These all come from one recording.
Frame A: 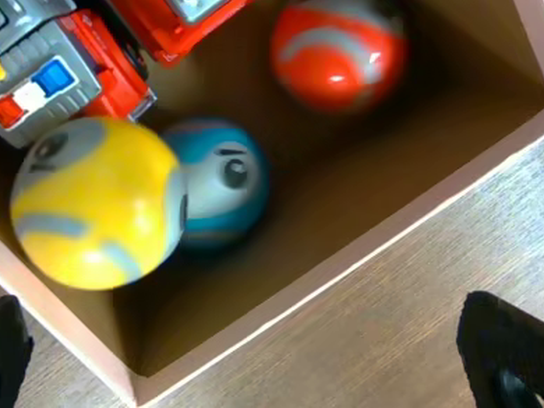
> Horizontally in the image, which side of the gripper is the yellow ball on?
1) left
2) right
1
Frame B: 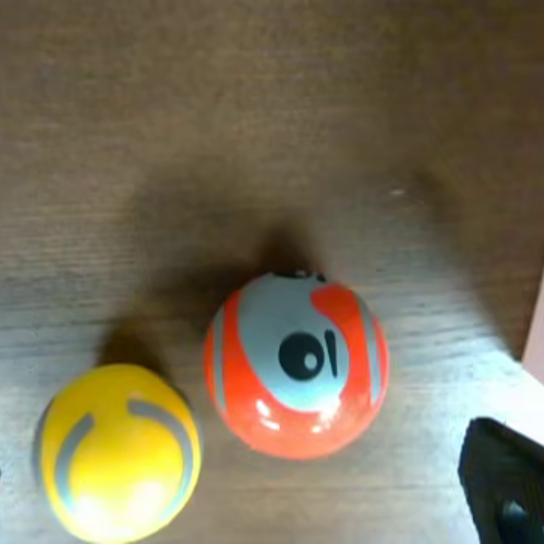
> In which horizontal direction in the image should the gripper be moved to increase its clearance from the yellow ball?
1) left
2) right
2
